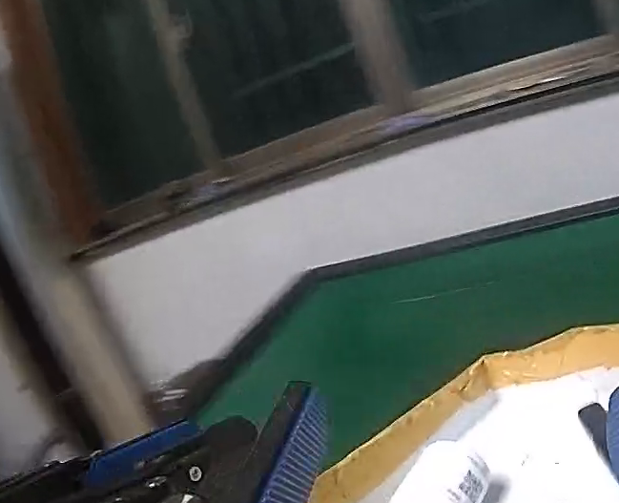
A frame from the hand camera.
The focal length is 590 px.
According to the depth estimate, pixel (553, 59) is 4.4 feet from the camera.
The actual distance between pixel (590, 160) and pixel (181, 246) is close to 4.1 feet.
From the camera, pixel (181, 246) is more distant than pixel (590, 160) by 1.9 feet.
